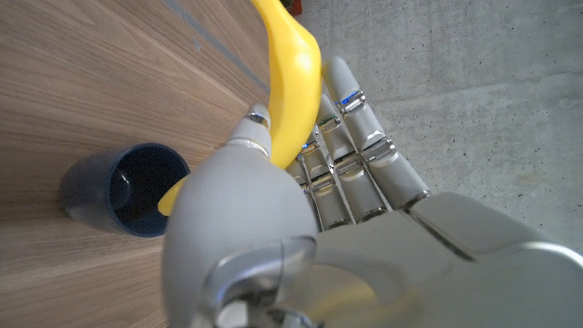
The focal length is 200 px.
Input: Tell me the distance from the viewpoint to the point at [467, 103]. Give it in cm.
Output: 73.6 centimeters
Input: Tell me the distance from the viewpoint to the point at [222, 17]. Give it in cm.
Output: 43.7 centimeters
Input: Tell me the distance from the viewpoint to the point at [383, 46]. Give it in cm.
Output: 87.8 centimeters
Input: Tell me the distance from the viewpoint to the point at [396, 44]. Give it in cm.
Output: 85.9 centimeters
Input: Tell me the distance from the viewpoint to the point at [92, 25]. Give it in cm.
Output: 23.4 centimeters
